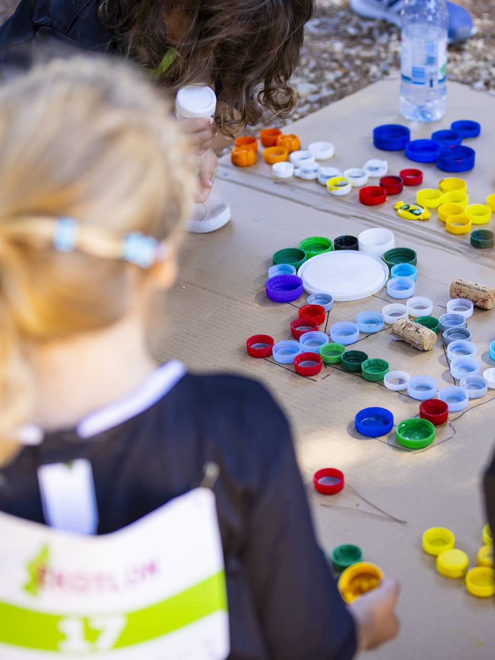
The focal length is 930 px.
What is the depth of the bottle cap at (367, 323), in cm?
218.9
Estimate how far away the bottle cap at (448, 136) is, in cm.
300.2
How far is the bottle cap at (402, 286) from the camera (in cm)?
230.1
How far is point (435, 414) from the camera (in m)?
1.91
